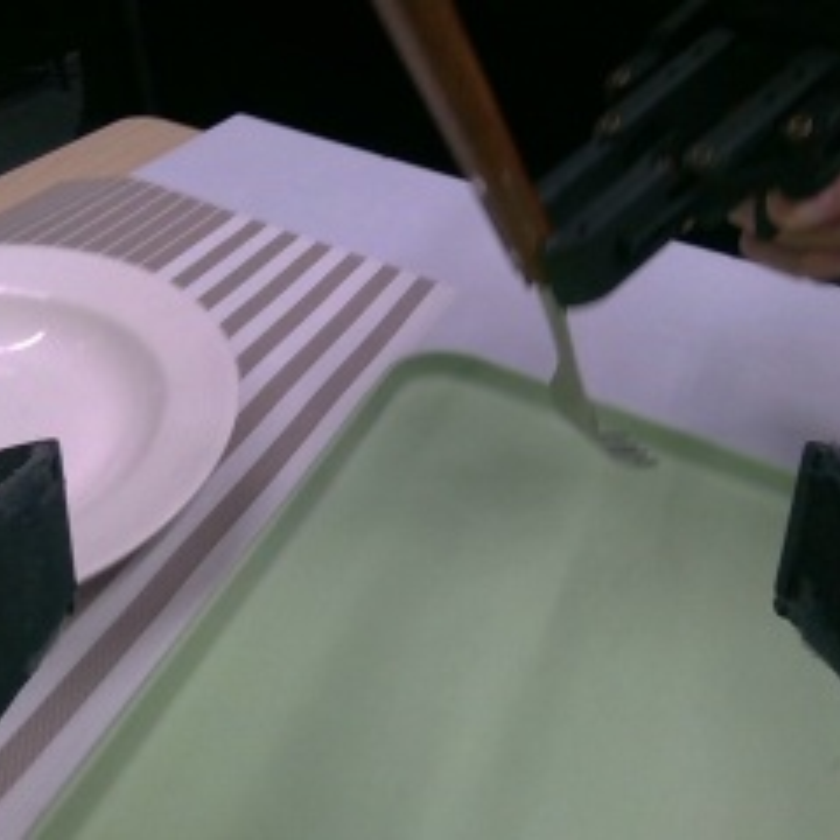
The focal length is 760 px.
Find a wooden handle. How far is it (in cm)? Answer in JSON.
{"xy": [495, 166], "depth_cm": 17.8}
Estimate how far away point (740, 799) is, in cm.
23.2
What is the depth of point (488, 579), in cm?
28.4
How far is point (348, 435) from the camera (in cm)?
32.1
